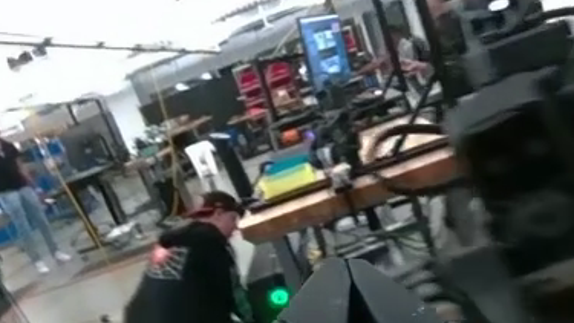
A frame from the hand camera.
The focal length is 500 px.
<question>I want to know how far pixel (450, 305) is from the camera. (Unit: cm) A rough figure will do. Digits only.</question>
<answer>23</answer>
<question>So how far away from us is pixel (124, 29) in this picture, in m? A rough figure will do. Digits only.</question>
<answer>5.46</answer>
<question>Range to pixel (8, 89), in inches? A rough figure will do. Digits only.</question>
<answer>211</answer>
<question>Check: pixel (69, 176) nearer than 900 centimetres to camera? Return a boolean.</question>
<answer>true</answer>
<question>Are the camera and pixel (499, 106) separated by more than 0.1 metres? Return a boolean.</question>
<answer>true</answer>
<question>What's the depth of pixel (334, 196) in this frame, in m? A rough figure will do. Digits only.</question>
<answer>1.51</answer>
